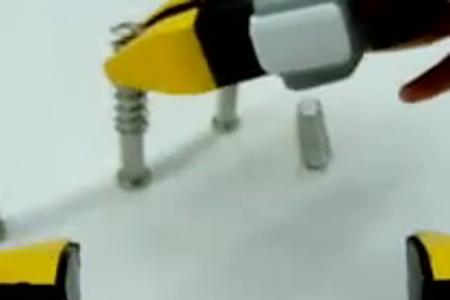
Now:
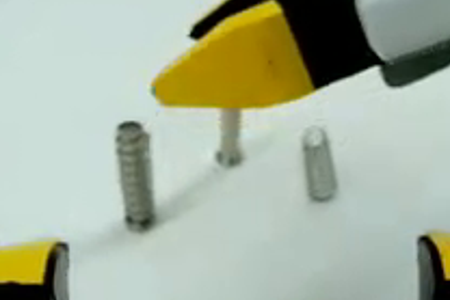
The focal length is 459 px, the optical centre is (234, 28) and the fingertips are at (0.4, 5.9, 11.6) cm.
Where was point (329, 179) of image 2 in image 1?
[323, 148]
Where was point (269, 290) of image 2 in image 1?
[262, 253]
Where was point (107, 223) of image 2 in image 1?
[101, 179]
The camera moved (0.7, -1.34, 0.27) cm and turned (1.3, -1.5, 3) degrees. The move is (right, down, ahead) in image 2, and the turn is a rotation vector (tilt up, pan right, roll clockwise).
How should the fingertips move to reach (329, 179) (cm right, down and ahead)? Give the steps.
In image 1: (323, 148)
Lens distortion: too large to triangulate
Depth by eye ~ 23.6 cm
Right of the camera ~ 5.2 cm
Down from the camera ~ 8.2 cm
Offset = (right, down, depth) - fingertips = (5.2, 8.2, 23.6) - (0.4, 5.9, 11.6) = (4.8, 2.3, 12.0) cm
If I closed now, would that point be between the fingertips? no
